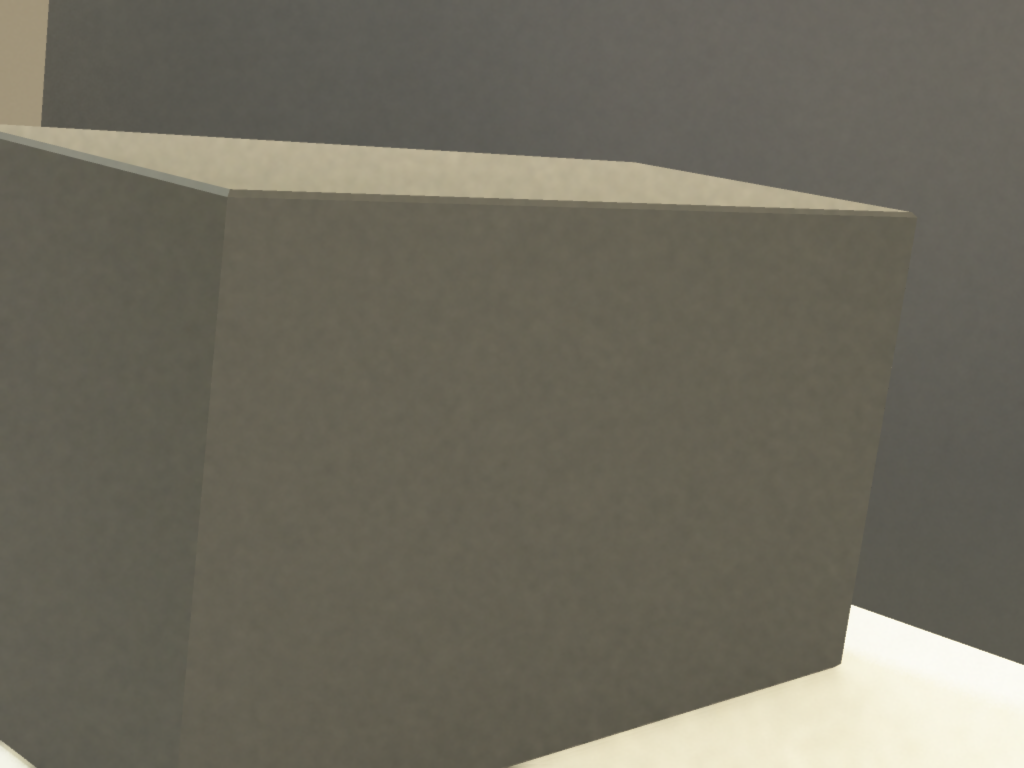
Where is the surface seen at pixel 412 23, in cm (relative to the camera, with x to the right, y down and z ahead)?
(-3.9, -14.0, 64.4)

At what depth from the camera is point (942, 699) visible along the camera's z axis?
295mm

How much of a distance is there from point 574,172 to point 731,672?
8.9 centimetres

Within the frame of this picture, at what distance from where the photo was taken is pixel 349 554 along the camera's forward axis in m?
0.212

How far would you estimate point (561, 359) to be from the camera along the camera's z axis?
0.232m

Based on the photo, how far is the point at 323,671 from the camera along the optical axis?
0.700 ft

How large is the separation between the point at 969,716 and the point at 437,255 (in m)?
0.140

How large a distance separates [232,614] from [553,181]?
9.1 centimetres

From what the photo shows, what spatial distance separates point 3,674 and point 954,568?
34.6 cm

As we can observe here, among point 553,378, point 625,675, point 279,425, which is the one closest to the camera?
point 279,425

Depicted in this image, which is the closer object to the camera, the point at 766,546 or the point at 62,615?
the point at 62,615

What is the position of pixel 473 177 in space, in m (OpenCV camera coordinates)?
(-0.006, -0.031, 0.245)

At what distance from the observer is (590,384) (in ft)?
0.778

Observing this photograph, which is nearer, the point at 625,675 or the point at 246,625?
the point at 246,625

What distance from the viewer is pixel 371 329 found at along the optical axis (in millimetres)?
206

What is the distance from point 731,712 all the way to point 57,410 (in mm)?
125

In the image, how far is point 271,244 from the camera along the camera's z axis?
0.630 ft

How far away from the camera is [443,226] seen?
0.690ft

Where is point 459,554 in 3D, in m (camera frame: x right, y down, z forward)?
(-0.007, 0.023, 0.226)

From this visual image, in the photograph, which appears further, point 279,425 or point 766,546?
point 766,546

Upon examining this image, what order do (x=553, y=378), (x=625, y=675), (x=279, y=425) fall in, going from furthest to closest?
(x=625, y=675) > (x=553, y=378) > (x=279, y=425)

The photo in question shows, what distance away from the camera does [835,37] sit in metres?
0.522

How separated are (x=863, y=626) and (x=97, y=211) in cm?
18.7
